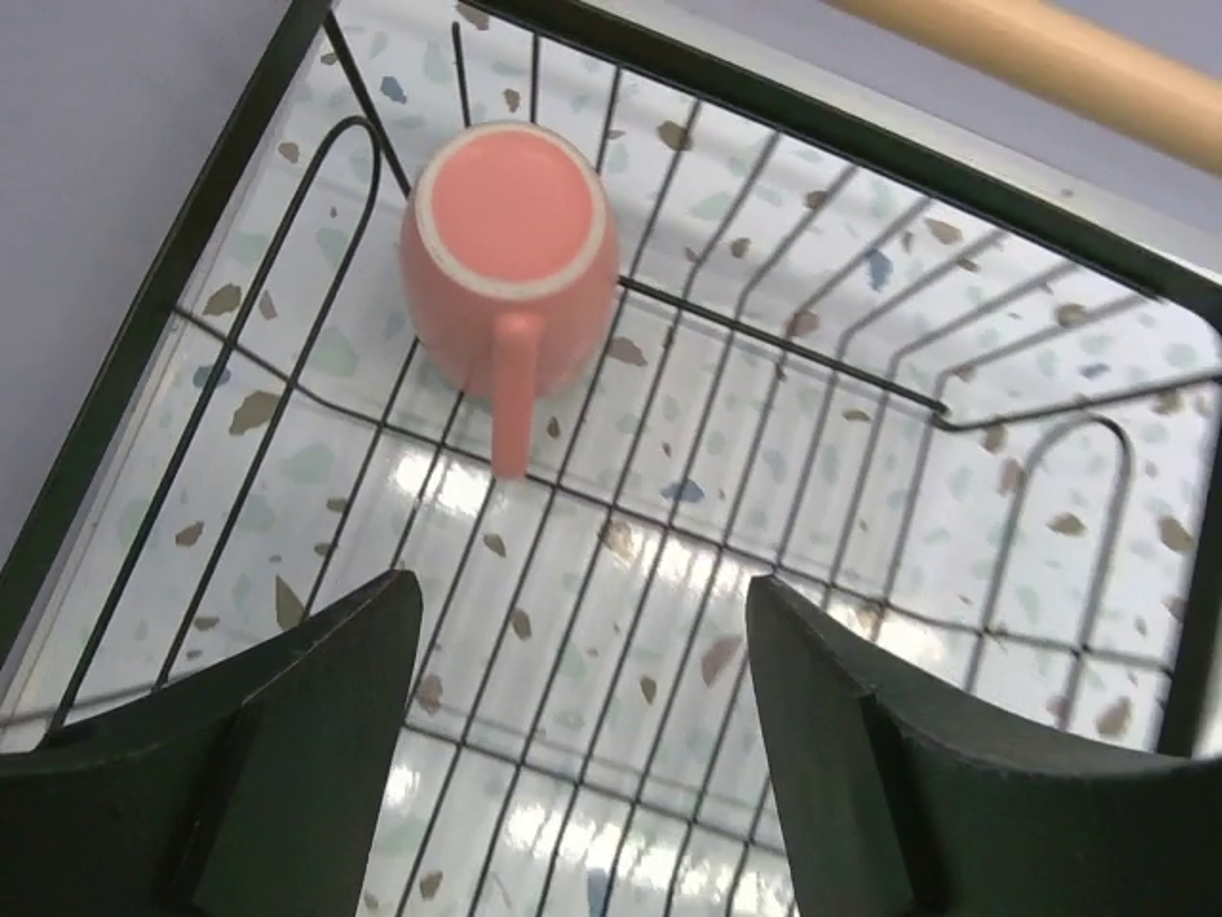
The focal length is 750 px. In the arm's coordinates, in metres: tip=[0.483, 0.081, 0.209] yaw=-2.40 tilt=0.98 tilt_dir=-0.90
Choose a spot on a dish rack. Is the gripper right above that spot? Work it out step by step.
Dish rack: pixel (898, 386)
Spot straight below the gripper: (551, 573)
Offset right in the picture ≈ 0.163 m
Offset up in the picture ≈ 0.089 m
Picture right, in the arm's axes = (cos(yaw), sin(yaw)) = (cos(-2.40), sin(-2.40)) = (-0.737, -0.675)
Picture up, in the arm's axes = (-sin(yaw), cos(yaw)) = (0.675, -0.737)
Move = offset right × picture right + offset up × picture up = 0.163 × (-0.737, -0.675) + 0.089 × (0.675, -0.737) = (-0.060, -0.176) m
New position = tip + move = (0.483, 0.081) + (-0.060, -0.176) = (0.423, -0.095) m
Distance to move = √((-0.060)² + (-0.176)²) = 0.186 m
Lined up (within 0.02 m)? 0.186 ≥ 0.02, so no
